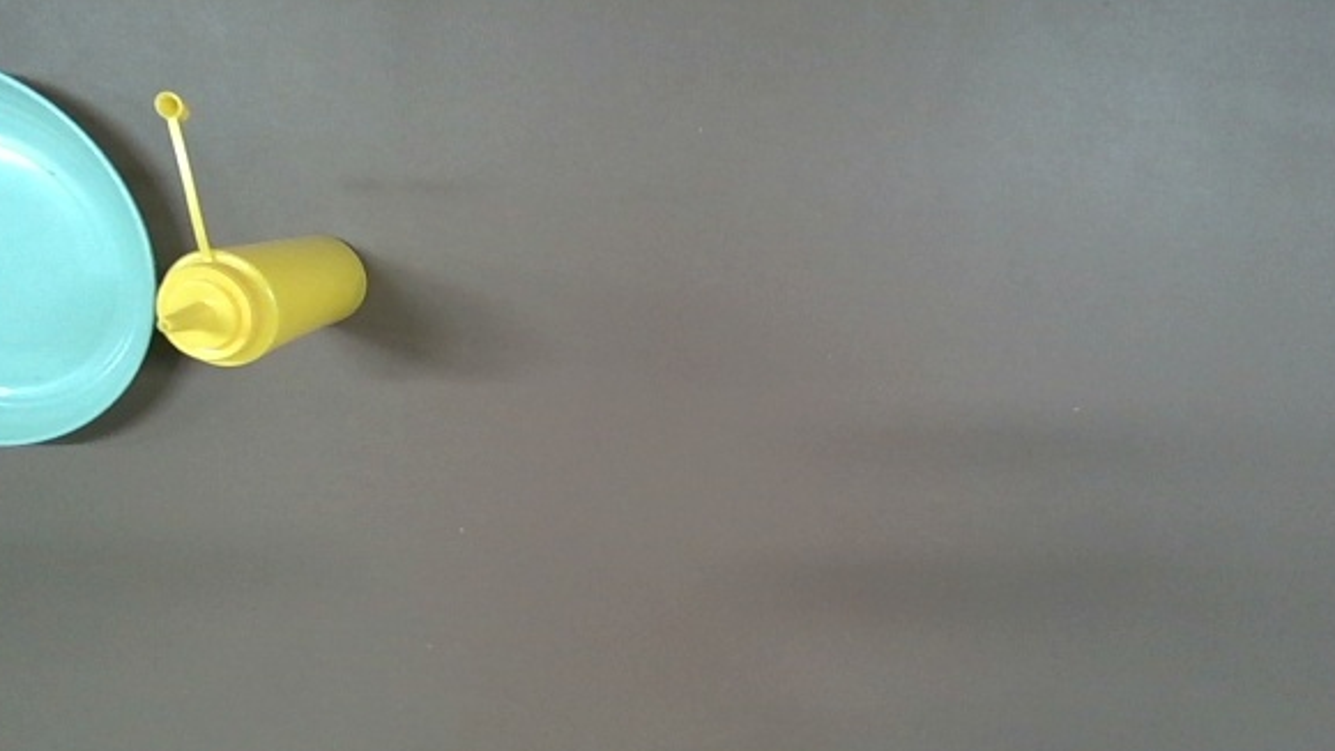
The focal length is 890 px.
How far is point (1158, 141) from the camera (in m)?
0.49
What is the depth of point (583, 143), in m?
0.48
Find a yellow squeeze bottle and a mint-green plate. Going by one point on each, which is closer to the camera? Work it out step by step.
Yellow squeeze bottle: pixel (233, 305), depth ~ 35.2 cm
Mint-green plate: pixel (37, 238), depth ~ 47.8 cm
Compare the depths: 35.2 < 47.8
Closer: yellow squeeze bottle
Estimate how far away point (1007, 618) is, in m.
0.58
